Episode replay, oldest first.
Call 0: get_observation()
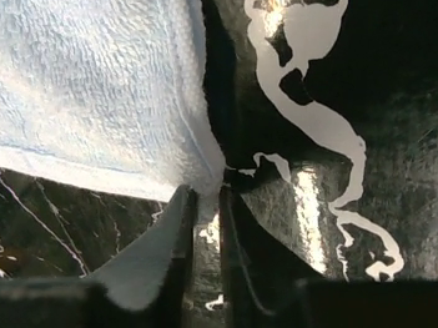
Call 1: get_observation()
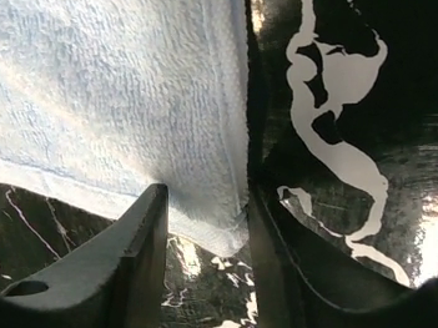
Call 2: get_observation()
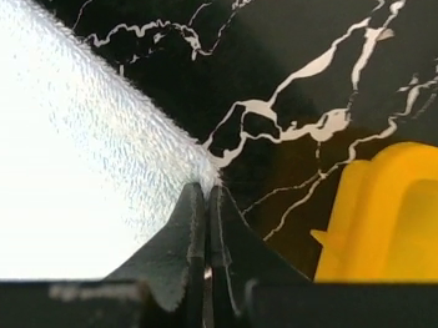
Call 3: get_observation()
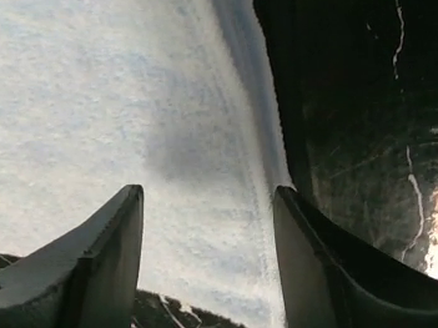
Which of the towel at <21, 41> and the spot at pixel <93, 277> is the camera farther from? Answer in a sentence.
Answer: Between the towel at <21, 41> and the spot at pixel <93, 277>, the object deeper in the scene is the towel at <21, 41>.
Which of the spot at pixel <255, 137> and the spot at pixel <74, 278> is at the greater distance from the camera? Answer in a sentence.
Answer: Comparing the spot at pixel <255, 137> with the spot at pixel <74, 278>, the object at greater depth is the spot at pixel <255, 137>.
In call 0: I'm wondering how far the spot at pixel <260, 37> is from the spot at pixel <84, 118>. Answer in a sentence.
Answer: The distance from the spot at pixel <84, 118> to the spot at pixel <260, 37> is 0.066 meters.
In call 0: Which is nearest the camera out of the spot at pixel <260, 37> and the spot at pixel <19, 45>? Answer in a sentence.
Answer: Depth-wise, of the spot at pixel <260, 37> and the spot at pixel <19, 45>, the nearer is the spot at pixel <260, 37>.
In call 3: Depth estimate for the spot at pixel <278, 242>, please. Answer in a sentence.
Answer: The spot at pixel <278, 242> is at a depth of 0.145 meters.
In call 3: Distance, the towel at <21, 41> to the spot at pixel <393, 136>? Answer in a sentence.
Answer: The spot at pixel <393, 136> lies at a distance from the towel at <21, 41> of about 0.124 meters.
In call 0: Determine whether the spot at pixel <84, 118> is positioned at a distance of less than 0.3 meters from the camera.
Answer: Yes
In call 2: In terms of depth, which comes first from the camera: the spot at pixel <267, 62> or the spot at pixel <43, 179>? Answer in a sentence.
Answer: Comparing how far the spot at pixel <267, 62> and the spot at pixel <43, 179> are from the camera, the nearer is the spot at pixel <43, 179>.
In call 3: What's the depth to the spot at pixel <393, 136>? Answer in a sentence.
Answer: The camera is separated from the spot at pixel <393, 136> by 0.140 meters.
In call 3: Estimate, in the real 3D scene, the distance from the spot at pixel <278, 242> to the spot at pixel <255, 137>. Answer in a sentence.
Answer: Measured in 3D, the distance from the spot at pixel <278, 242> to the spot at pixel <255, 137> is 0.032 meters.
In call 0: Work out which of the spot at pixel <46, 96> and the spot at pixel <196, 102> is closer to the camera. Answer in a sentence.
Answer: The spot at pixel <46, 96> and the spot at pixel <196, 102> differ in depth, and the closer of them is the spot at pixel <196, 102>.
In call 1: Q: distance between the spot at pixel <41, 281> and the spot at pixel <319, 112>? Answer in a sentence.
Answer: The distance separating the spot at pixel <41, 281> and the spot at pixel <319, 112> is roughly 0.078 meters.
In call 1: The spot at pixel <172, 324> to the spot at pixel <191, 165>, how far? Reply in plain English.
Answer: Straight-line distance, the spot at pixel <172, 324> to the spot at pixel <191, 165>: 0.108 meters.
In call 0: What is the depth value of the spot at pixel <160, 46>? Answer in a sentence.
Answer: From where the picture was taken, the spot at pixel <160, 46> is about 0.122 meters away.
